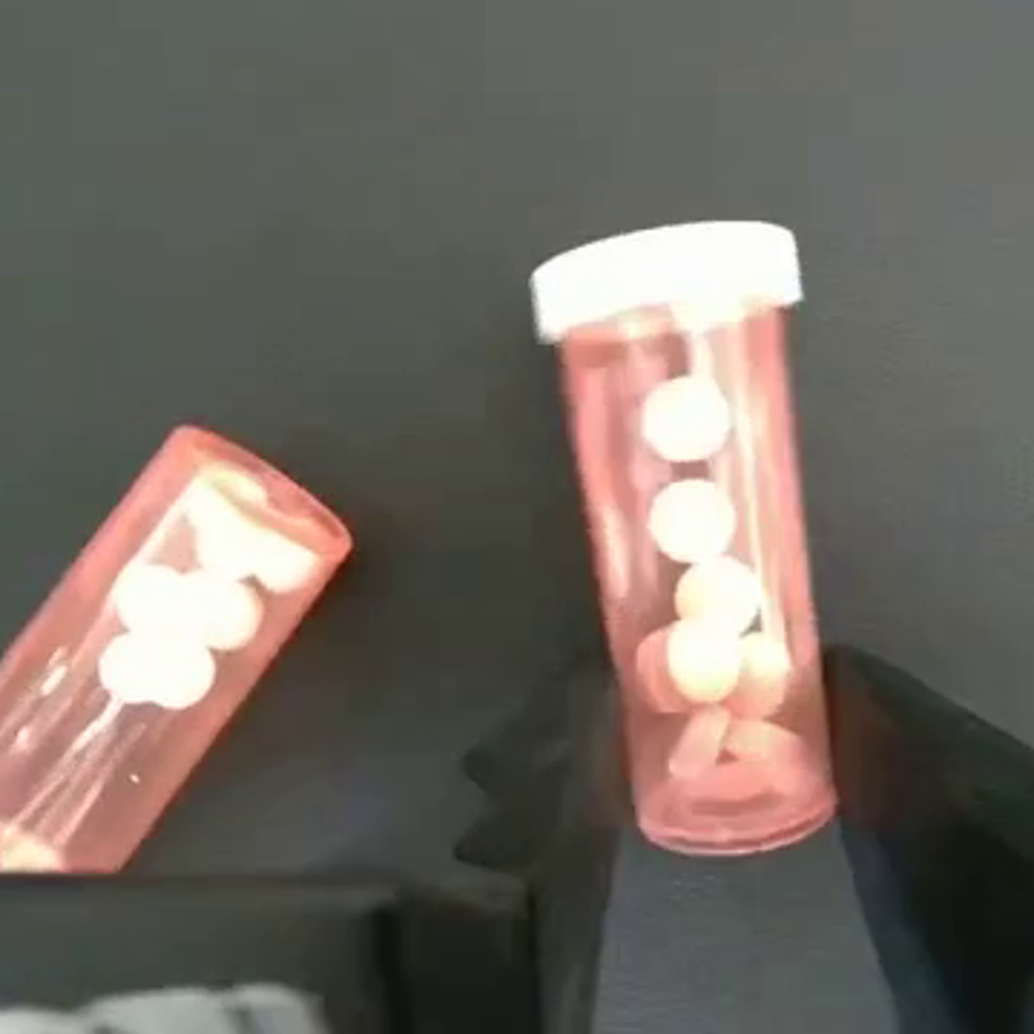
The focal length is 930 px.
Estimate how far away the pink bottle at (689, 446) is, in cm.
9.5
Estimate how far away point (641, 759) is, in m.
0.10
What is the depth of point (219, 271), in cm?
11.7
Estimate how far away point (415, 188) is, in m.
0.12
